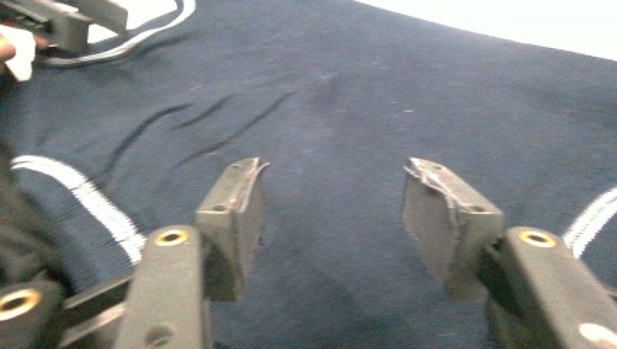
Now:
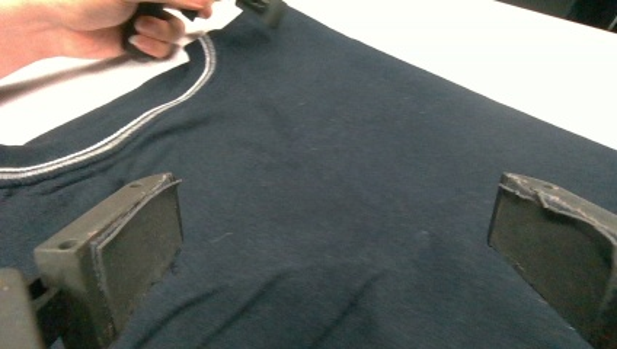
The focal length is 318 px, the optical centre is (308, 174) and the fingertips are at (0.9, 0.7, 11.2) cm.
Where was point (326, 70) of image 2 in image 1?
[277, 6]
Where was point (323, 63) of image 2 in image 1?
[275, 3]
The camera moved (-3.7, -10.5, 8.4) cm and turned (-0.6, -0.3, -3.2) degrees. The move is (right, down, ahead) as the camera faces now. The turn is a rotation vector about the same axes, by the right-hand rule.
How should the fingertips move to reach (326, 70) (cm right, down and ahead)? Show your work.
Match in image 1: (277, 6)
Lens distortion: small
With the camera's turn undone = (277, 6) rotated by (0.6, 0.3, 3.2) degrees = (288, 0)
Disparity in y = 0 - 70 = -70 px
Pixels from centre = 0 - 174 = -174 px
Depth = (focal length × move down - pixels from centre × move ahead) / disparity = (318 × (-10.5) - (-174) × 8.4) / (-70) = (-3339 - (-1461.6)) / (-70) = -1877.4 / (-70) = 26.8 cm
Right of the camera = (x - centre x) × depth / focal length = (326 - 308) × 26.8 / 318 = 1.5 cm
Down from the camera = (y - centre y) × depth / focal length = (70 - 174) × 26.8 / 318 = -8.8 cm
Offset = (right, down, depth) - fingertips = (1.5, -8.8, 26.8) - (0.9, 0.7, 11.2) = (0.6, -9.5, 15.6) cm
If I closed now, would that point be between the fingertips? no
